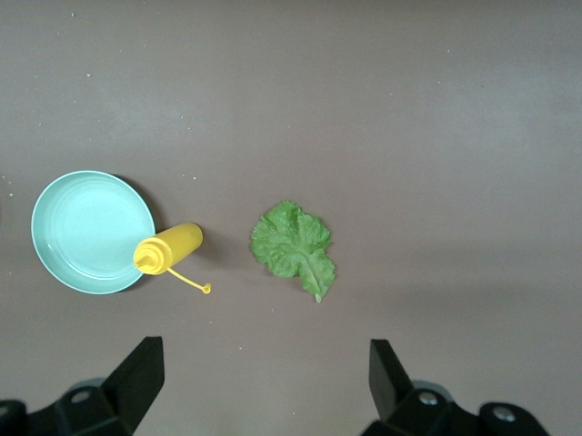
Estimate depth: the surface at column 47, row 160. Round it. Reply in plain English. Maybe 0.56 meters.
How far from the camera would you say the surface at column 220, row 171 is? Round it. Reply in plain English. Close to 0.55 meters.
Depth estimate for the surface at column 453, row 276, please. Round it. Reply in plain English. 0.56 meters from the camera.
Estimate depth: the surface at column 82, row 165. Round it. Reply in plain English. Its depth is about 0.56 meters.
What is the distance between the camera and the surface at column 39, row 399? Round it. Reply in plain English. The camera is 0.62 meters from the surface at column 39, row 399.
